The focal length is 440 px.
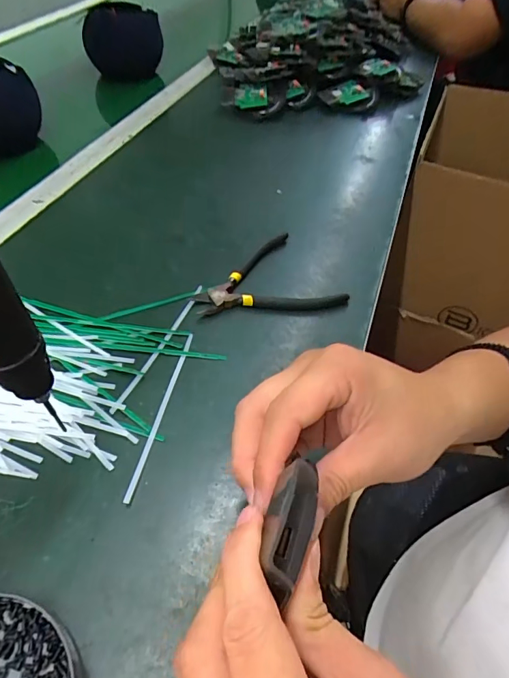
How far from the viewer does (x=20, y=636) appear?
24.1 centimetres

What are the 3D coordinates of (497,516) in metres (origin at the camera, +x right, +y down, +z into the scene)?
(0.184, 0.135, 0.335)

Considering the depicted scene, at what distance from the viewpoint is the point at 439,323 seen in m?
0.927

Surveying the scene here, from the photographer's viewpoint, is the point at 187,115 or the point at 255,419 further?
the point at 187,115

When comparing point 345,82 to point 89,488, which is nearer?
point 89,488

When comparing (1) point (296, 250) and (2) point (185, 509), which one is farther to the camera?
(1) point (296, 250)

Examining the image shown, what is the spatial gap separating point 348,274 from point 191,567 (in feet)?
1.028

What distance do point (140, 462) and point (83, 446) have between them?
44mm

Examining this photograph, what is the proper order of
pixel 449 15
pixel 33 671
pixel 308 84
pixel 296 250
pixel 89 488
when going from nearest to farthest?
1. pixel 33 671
2. pixel 89 488
3. pixel 296 250
4. pixel 308 84
5. pixel 449 15

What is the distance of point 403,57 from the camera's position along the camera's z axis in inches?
34.00

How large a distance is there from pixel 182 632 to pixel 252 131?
66.9 cm

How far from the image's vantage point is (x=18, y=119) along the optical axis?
24.39 inches

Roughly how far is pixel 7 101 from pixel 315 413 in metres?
0.644

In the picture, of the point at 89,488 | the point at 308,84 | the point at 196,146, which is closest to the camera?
the point at 89,488

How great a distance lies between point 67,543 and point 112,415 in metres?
0.093

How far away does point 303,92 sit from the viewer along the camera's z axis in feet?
2.455

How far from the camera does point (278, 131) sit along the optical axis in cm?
71.7

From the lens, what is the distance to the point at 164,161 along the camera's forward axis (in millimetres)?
629

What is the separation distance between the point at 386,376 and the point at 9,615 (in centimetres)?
24.7

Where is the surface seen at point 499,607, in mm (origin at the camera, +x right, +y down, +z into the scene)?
(144, 158, 260)

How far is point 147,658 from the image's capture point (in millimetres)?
247

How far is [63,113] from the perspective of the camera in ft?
3.074

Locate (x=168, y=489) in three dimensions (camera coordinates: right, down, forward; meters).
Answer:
(-0.060, 0.105, 0.310)
